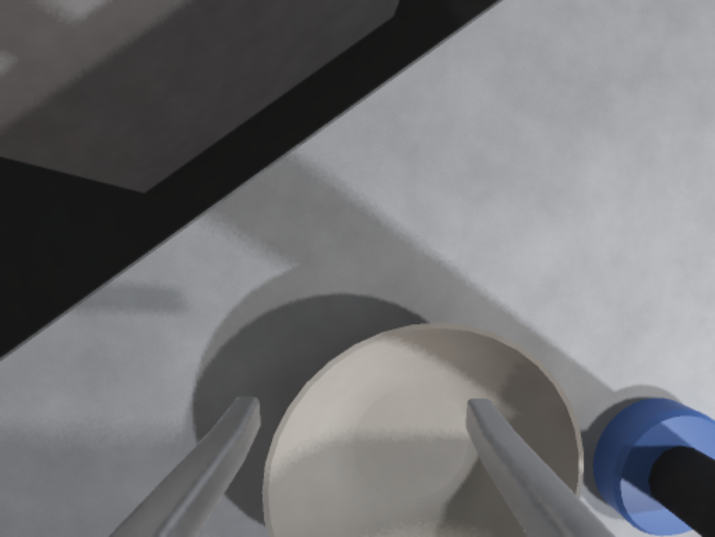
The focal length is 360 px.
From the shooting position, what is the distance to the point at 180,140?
837mm

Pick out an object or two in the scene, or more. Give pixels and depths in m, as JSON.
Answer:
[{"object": "bowl", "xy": [412, 438], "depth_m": 0.230}]

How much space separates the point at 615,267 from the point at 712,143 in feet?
0.350

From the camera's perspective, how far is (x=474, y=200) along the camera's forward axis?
225mm

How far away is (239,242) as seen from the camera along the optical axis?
0.211 meters

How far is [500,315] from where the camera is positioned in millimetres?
234

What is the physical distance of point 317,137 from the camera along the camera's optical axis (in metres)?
0.211

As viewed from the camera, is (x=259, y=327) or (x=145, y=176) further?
(x=145, y=176)

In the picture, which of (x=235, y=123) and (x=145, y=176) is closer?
(x=145, y=176)

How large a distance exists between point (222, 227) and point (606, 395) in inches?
10.99

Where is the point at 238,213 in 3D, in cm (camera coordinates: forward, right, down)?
(20.9, -7.0, -3.2)

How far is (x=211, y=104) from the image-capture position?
781 millimetres

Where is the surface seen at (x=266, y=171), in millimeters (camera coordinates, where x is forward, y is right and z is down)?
(209, -54, -57)

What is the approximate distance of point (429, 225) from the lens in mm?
223

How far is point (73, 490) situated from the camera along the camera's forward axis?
213 mm

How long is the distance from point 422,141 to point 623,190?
0.460ft

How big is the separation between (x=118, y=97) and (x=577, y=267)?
0.688m

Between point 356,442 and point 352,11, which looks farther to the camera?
point 352,11
